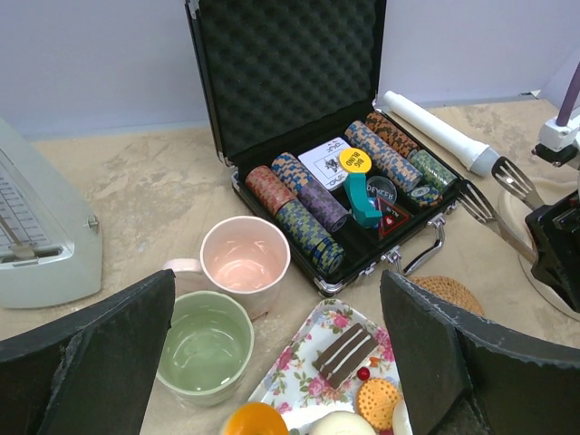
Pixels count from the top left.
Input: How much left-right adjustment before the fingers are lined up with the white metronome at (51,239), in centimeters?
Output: Left: 22.2 centimeters.
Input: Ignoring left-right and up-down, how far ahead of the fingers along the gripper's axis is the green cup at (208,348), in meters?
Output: Roughly 0.064 meters.
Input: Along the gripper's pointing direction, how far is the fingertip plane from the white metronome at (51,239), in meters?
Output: Roughly 0.127 meters.
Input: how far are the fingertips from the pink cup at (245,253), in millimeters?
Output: Roughly 268 millimeters.
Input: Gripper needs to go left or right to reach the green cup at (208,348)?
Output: Left.
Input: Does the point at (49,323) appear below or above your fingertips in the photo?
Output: Below.
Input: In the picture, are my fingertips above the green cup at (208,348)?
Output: Yes.
